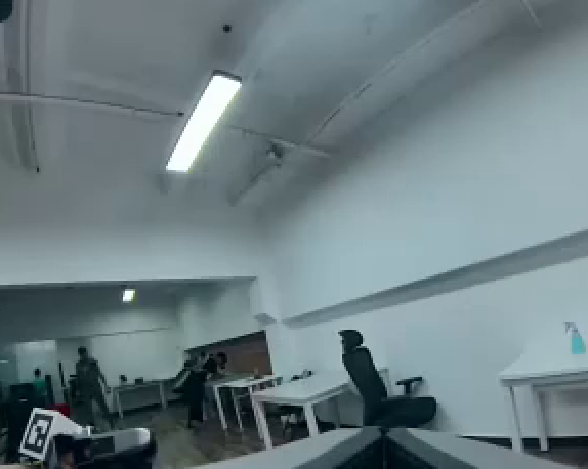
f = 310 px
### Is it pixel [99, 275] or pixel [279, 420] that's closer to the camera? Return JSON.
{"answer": "pixel [99, 275]"}

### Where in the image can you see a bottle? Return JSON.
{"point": [576, 343]}

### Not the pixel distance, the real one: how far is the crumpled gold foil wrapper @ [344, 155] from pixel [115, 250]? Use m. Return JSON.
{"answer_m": null}

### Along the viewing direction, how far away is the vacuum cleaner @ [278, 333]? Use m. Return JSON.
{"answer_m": null}

